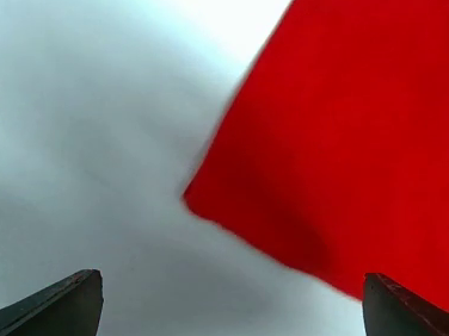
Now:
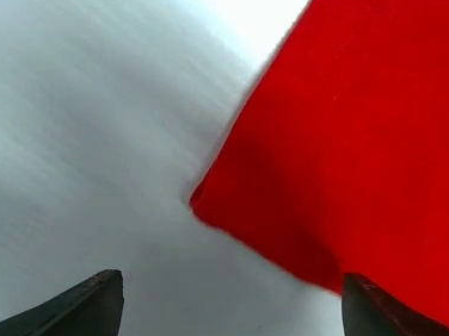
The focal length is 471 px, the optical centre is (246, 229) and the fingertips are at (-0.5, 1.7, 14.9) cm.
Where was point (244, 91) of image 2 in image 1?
[227, 97]
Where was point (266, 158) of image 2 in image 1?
[250, 156]
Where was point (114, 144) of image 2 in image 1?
[112, 148]
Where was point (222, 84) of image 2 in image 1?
[208, 93]
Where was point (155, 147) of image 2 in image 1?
[149, 149]
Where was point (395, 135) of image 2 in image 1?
[364, 132]
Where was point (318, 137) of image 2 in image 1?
[295, 136]
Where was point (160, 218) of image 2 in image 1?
[154, 212]
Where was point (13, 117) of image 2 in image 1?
[23, 126]
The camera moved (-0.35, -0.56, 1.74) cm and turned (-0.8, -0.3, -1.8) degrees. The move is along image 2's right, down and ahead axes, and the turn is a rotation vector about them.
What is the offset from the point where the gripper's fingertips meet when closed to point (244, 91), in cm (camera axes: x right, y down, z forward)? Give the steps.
In image 1: (227, 97)
Lens distortion: small
Without the rotation = (227, 97) rotated by (0.8, 0.3, 1.8) degrees = (234, 89)
Parallax in x = 234 - 244 = -10 px
Pixels from centre = 234 - 246 = -12 px
Depth = (focal length * move right - pixels from centre * move ahead) / parallax = (471 * (-0.35) - (-12) * 1.74) / (-10) = (-164.85 - (-20.88)) / (-10) = -143.97 / (-10) = 14.4 cm
Right of the camera = (x - centre x) * depth / focal length = (244 - 246) * 14.4 / 471 = -0.1 cm
Down from the camera = (y - centre y) * depth / focal length = (91 - 229) * 14.4 / 471 = -4.2 cm
From the fingertips = (right, down, depth) - fingertips = (-0.1, -4.2, 14.4) - (-0.5, 1.7, 14.9) = (0.4, -5.9, -0.5) cm
Is that point where the fingertips would close? no
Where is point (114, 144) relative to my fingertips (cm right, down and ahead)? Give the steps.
In image 1: (112, 148)
Lens distortion: small
Without the rotation = (112, 148) rotated by (0.8, 0.3, 1.8) degrees = (117, 137)
Parallax in y = 137 - 144 = -7 px, too small to triangulate
Estimated depth: about 14.3 cm
Right of the camera = (x - centre x) * depth / focal length = (114 - 246) * 14.3 / 471 = -4.0 cm
Down from the camera = (y - centre y) * depth / focal length = (144 - 229) * 14.3 / 471 = -2.6 cm
From the fingertips = (right, down, depth) - fingertips = (-4.0, -2.6, 14.3) - (-0.5, 1.7, 14.9) = (-3.5, -4.3, -0.6) cm
Is that point where the fingertips would close? no
